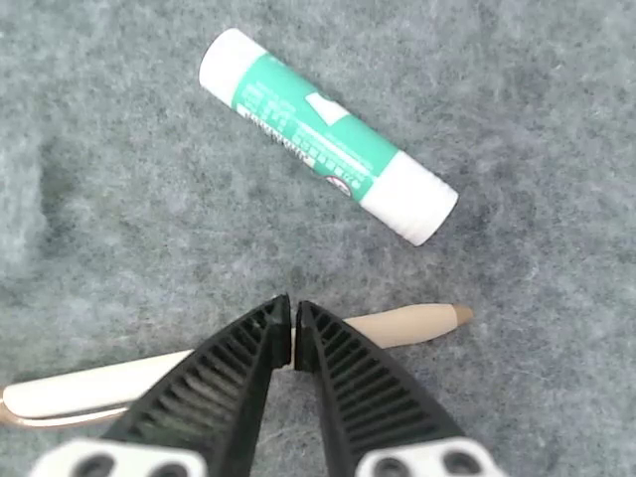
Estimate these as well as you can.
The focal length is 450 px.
### Can you measure the surface at 42,297 to the surface at 90,30?
Approx. 84 mm.

### Any idea how far the surface at 222,233 is from the surface at 473,400?
Approx. 93 mm.

### Check whether the distance from the camera to the surface at 90,30 is below 80 mm. Write 1 for yes and 0 for no.
0

### Depth of the surface at 260,226 from the viewer?
Approx. 139 mm.

### Let me know the depth of the surface at 42,297.
Approx. 131 mm.

### What's the range from the camera to the surface at 222,233?
Approx. 138 mm.

### Report the depth value at the surface at 437,439.
Approx. 80 mm.

### Find the distance between the surface at 415,370 and the camera.
Approx. 138 mm.

